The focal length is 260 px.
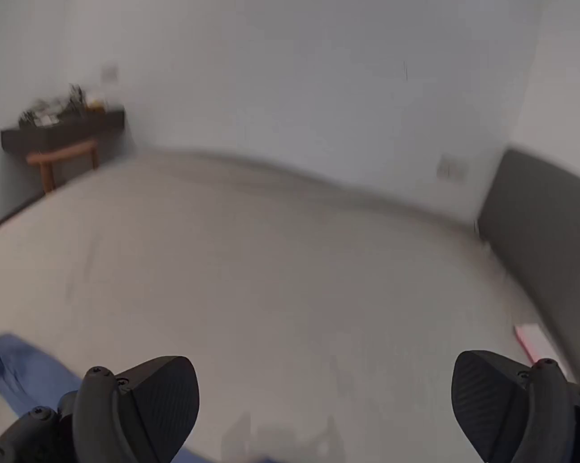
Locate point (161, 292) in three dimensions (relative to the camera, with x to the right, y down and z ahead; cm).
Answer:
(-29.2, 13.3, 52.4)

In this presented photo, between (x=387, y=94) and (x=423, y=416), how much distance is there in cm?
126.5

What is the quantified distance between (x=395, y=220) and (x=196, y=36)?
143.1 centimetres

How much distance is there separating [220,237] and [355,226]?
19.75 inches

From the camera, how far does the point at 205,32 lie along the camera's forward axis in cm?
107.0

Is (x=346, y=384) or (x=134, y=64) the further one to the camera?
(x=134, y=64)

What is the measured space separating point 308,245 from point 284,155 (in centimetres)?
70.4

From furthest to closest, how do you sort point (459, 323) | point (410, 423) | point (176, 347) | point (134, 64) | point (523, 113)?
point (134, 64)
point (523, 113)
point (459, 323)
point (176, 347)
point (410, 423)

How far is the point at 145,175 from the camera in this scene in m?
1.077

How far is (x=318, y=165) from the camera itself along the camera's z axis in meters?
1.307

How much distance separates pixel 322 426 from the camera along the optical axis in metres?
0.326

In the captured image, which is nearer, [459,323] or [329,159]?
[459,323]

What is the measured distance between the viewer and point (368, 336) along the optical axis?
506mm

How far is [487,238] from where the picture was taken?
1.041 meters

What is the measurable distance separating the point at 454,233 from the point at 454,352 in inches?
31.10

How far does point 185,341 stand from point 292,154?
1.087 m

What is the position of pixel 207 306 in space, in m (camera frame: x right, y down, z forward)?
(-0.179, 0.157, 0.517)

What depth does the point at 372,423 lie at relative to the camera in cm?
33.2

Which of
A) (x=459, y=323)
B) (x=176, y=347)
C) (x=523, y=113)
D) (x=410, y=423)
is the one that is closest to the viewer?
(x=410, y=423)

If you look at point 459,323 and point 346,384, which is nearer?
point 346,384

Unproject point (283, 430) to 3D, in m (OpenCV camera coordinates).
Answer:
(-0.020, 0.306, 0.315)

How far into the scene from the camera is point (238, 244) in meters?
0.730

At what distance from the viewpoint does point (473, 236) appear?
1101 millimetres
